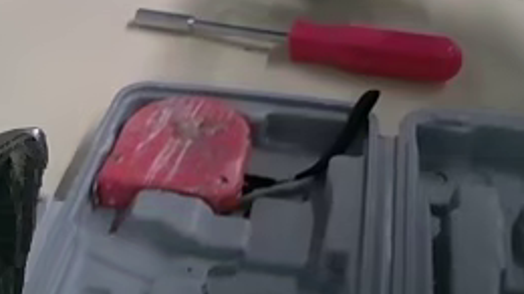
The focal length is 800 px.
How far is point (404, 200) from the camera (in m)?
0.304
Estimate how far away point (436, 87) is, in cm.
38.3
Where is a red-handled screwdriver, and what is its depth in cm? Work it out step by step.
Pixel: (367, 51)
Edge pixels: (131, 24), (462, 61)
Span in pixels = √((462 - 131)² + (61 - 24)²) = 333 px
Physical span ≈ 17.1 cm
Depth = focal length × physical span / span in pixels = 800 × 17.1 / 333 = 41.1 cm
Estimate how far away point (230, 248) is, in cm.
29.4
